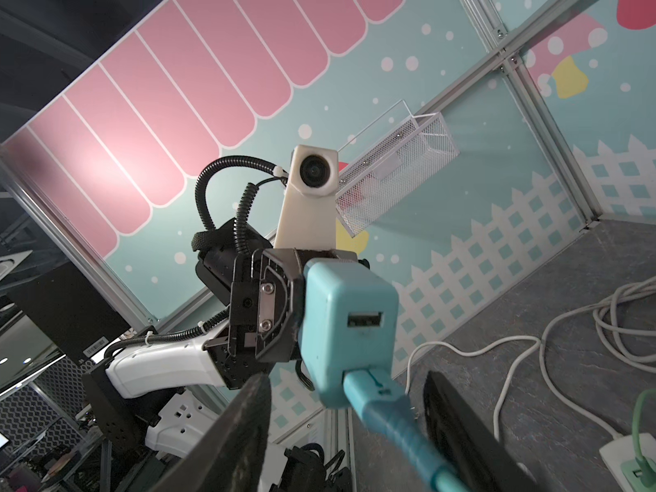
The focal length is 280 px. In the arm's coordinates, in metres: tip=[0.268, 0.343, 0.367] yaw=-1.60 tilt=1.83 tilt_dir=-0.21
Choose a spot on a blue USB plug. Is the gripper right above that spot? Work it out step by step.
Blue USB plug: at (369, 390)
Where the gripper would land: (345, 392)
Gap right in the picture ≈ 0.009 m
Gap up in the picture ≈ -0.006 m
Picture right, in the arm's axes = (cos(yaw), sin(yaw)) = (cos(-1.60), sin(-1.60)) = (-0.029, -1.000)
Picture up, in the arm's axes = (-sin(yaw), cos(yaw)) = (1.000, -0.029)
Move = gap right × picture right + gap up × picture up = 0.009 × (-0.029, -1.000) + (-0.006) × (1.000, -0.029) = (-0.006, -0.009) m
Target = tip + move = (0.268, 0.343) + (-0.006, -0.009) = (0.262, 0.334) m
Length of the move = √((-0.006)² + (-0.009)²) = 0.011 m
Lined up (within 0.02 m)? 0.011 < 0.02, so yes
